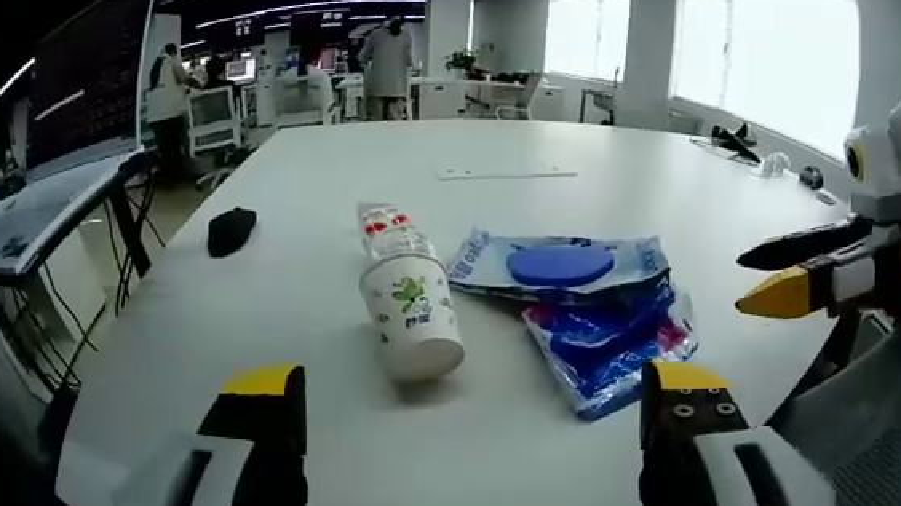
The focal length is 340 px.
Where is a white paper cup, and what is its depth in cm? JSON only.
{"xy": [404, 289], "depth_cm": 22.7}
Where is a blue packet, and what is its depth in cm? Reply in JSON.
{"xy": [596, 348], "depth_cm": 22.3}
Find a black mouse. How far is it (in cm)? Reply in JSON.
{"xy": [230, 229], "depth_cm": 34.9}
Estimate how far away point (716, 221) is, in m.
0.516
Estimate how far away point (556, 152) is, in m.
0.833
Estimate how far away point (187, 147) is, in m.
2.011
